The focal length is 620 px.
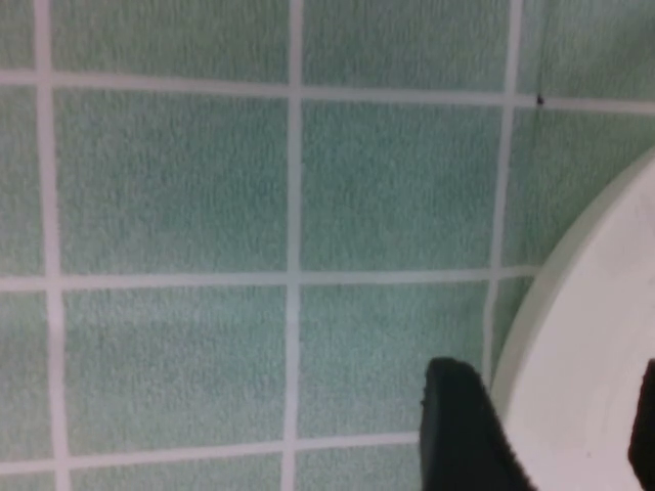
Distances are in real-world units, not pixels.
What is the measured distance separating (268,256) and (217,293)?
15 millimetres

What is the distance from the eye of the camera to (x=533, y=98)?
0.16 meters

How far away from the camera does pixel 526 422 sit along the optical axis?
17.3cm

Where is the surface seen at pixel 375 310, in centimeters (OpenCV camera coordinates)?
(1.4, 1.5, 15.8)

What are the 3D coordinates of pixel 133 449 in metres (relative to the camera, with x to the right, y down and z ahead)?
(-0.046, 0.048, 0.153)

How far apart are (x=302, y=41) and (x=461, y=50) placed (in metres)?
0.04

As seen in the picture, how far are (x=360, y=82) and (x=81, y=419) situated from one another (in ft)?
0.34

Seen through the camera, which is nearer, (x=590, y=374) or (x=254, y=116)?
(x=254, y=116)

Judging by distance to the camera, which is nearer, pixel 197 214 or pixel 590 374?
pixel 197 214

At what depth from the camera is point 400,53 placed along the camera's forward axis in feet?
0.49

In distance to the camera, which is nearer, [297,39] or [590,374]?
[297,39]

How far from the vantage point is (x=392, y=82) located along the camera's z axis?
151 millimetres

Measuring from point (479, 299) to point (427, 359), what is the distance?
0.02 metres

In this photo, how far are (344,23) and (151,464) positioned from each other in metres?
0.12

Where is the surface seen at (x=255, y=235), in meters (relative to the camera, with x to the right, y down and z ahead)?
(-0.016, -0.004, 0.148)

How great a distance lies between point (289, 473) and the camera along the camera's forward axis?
161mm

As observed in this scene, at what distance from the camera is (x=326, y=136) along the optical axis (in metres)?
0.15

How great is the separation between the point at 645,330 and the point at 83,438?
0.504 ft

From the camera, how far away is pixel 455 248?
0.16m

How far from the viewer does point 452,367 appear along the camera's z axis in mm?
107

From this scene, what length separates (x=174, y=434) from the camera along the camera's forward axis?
0.503ft
